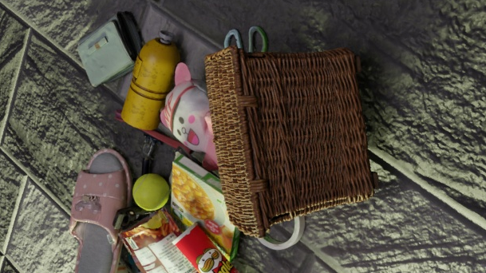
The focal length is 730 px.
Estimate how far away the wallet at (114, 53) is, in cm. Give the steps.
Edge pixels: (80, 61), (141, 34)
Physical size ≈ 12.0 cm
Apparent size = √((141 − 80)² + (61 − 34)²) = 67 px
Depth = focal length × physical size / apparent size = 730 × 12.0 / 67 = 130.7 cm
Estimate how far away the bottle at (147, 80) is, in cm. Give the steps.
Edge pixels: (167, 31), (139, 129)
Physical size ≈ 17.3 cm
Apparent size = √((167 − 139)² + (129 − 31)²) = 102 px
Depth = focal length × physical size / apparent size = 730 × 17.3 / 102 = 123.8 cm
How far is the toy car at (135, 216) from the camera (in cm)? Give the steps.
Edge pixels: (114, 227), (155, 210)
Physical size ≈ 8.0 cm
Apparent size = √((155 − 114)² + (227 − 210)²) = 44 px
Depth = focal length × physical size / apparent size = 730 × 8.0 / 44 = 132.7 cm
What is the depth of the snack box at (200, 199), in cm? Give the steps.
Edge pixels: (177, 152), (233, 258)
Physical size ≈ 19.5 cm
Apparent size = √((233 − 177)² + (258 − 152)²) = 120 px
Depth = focal length × physical size / apparent size = 730 × 19.5 / 120 = 118.6 cm
